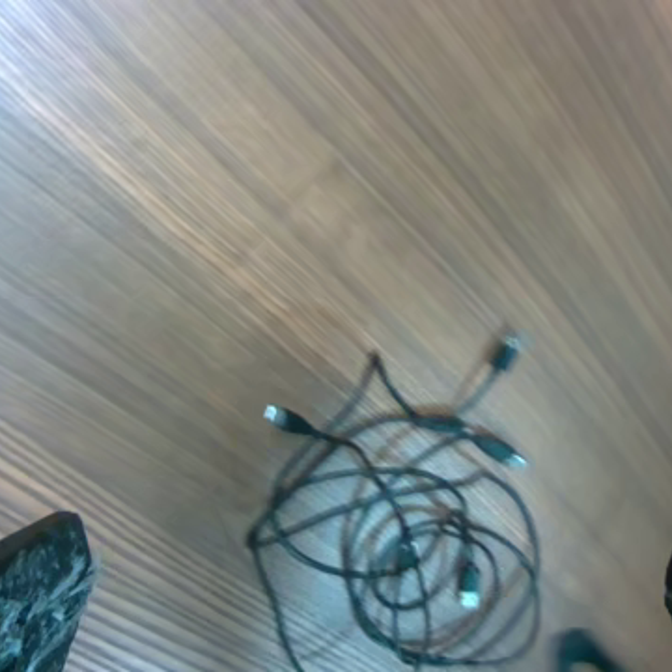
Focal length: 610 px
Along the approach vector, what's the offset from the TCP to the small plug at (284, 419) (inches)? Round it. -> ~9 inches
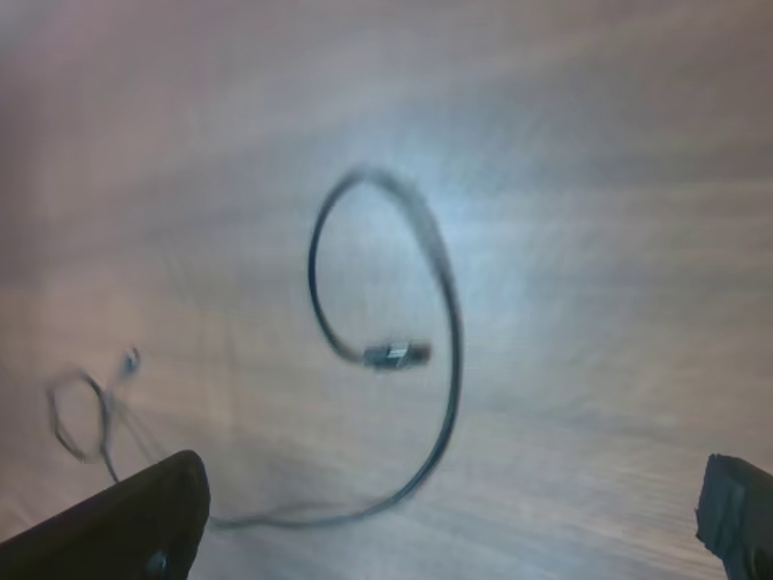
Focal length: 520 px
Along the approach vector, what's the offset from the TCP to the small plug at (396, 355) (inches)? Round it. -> ~7 inches
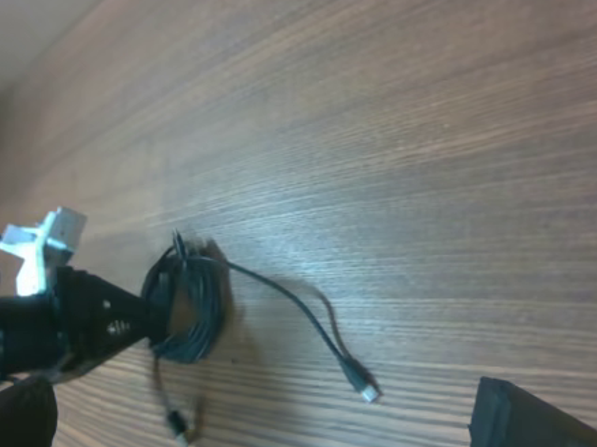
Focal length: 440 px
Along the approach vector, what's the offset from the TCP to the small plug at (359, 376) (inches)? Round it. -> ~5 inches
